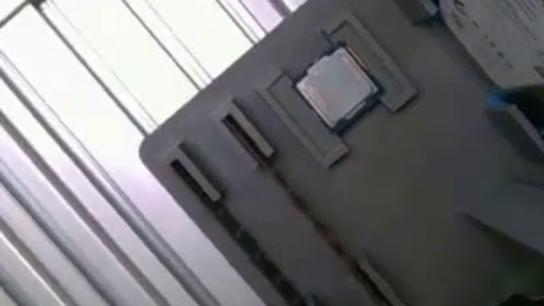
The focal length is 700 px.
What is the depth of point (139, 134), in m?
0.38
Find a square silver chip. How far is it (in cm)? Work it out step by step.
Position in the image: (337, 85)
Endpoints: (316, 61), (358, 114)
Apparent size = √((358 − 316)² + (114 − 61)²) = 68 px
True size ≈ 3.5 cm
Depth = focal length × true size ÷ apparent size = 700 × 3.5 ÷ 68 = 36.0 cm
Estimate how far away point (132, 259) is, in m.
0.39
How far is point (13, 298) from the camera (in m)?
0.39
